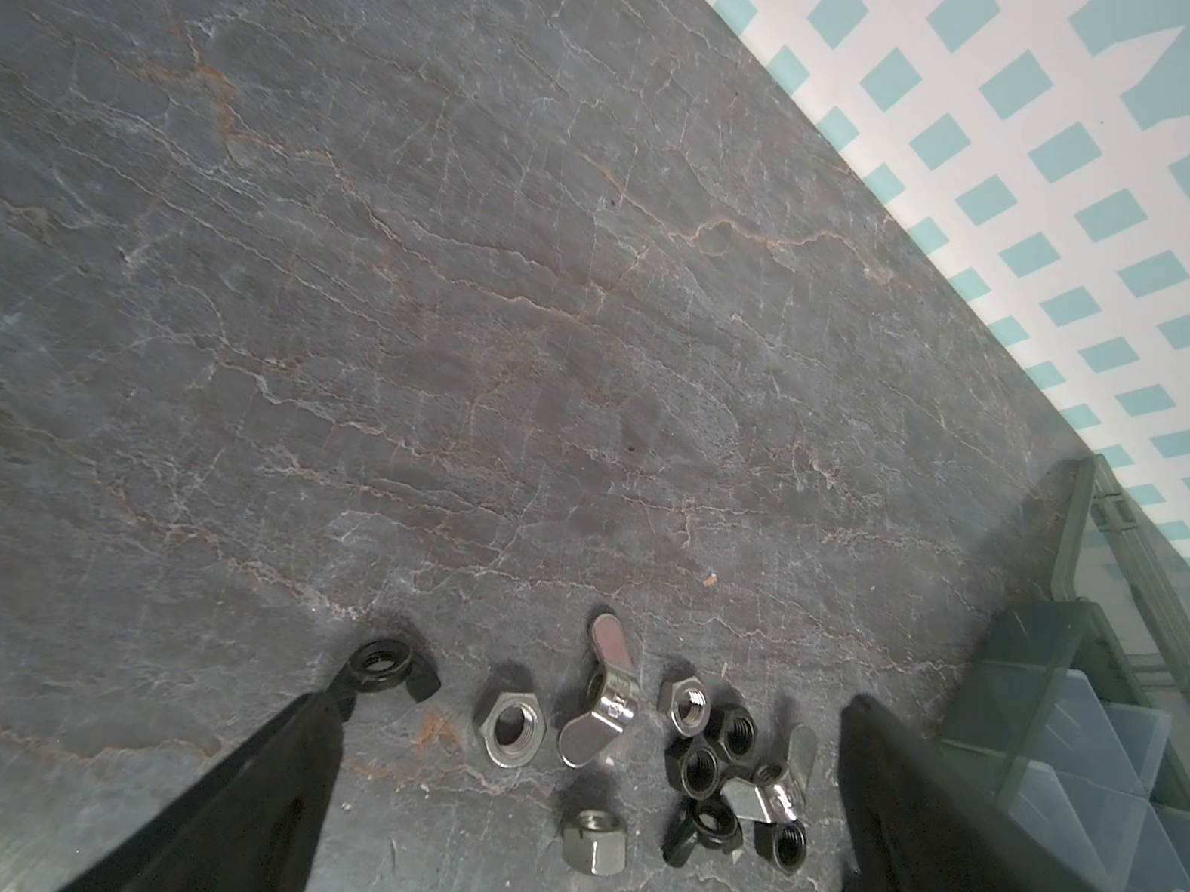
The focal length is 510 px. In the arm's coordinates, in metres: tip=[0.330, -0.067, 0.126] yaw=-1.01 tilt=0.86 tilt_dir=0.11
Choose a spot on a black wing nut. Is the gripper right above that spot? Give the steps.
Black wing nut: at (385, 667)
Spot straight below the gripper: (446, 662)
Offset right in the image ≈ -0.022 m
Offset up in the image ≈ 0.000 m
Image right, in the arm's axes = (cos(yaw), sin(yaw)) = (cos(-1.01), sin(-1.01)) = (0.532, -0.847)
Image up, in the arm's axes = (-sin(yaw), cos(yaw)) = (0.847, 0.532)
Move = offset right × image right + offset up × image up = -0.022 × (0.532, -0.847) + 0.000 × (0.847, 0.532) = (-0.012, 0.019) m
Target = tip + move = (0.330, -0.067) + (-0.012, 0.019) = (0.318, -0.048) m
Length of the move = √((-0.012)² + 0.019²) = 0.022 m
Lined up (within 0.02 m)? 0.022 ≥ 0.02, so no
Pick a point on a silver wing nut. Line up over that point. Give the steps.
Silver wing nut: at (600, 705)
Spot straight below the gripper: (446, 662)
Offset right in the image ≈ 0.058 m
Offset up in the image ≈ -0.016 m
Image right, in the arm's axes = (cos(yaw), sin(yaw)) = (cos(-1.01), sin(-1.01)) = (0.532, -0.847)
Image up, in the arm's axes = (-sin(yaw), cos(yaw)) = (0.847, 0.532)
Move = offset right × image right + offset up × image up = 0.058 × (0.532, -0.847) + (-0.016) × (0.847, 0.532) = (0.017, -0.058) m
Target = tip + move = (0.330, -0.067) + (0.017, -0.058) = (0.347, -0.125) m
Length of the move = √(0.017² + (-0.058)²) = 0.060 m
Already lined up (within 0.02 m)? 0.060 ≥ 0.02, so no
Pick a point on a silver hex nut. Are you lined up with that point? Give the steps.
Silver hex nut: at (512, 718)
Spot straight below the gripper: (446, 662)
Offset right in the image ≈ 0.027 m
Offset up in the image ≈ -0.021 m
Image right, in the arm's axes = (cos(yaw), sin(yaw)) = (cos(-1.01), sin(-1.01)) = (0.532, -0.847)
Image up, in the arm's axes = (-sin(yaw), cos(yaw)) = (0.847, 0.532)
Move = offset right × image right + offset up × image up = 0.027 × (0.532, -0.847) + (-0.021) × (0.847, 0.532) = (-0.003, -0.034) m
Target = tip + move = (0.330, -0.067) + (-0.003, -0.034) = (0.327, -0.101) m
Length of the move = √((-0.003)² + (-0.034)²) = 0.034 m
Lined up (within 0.02 m)? 0.034 ≥ 0.02, so no
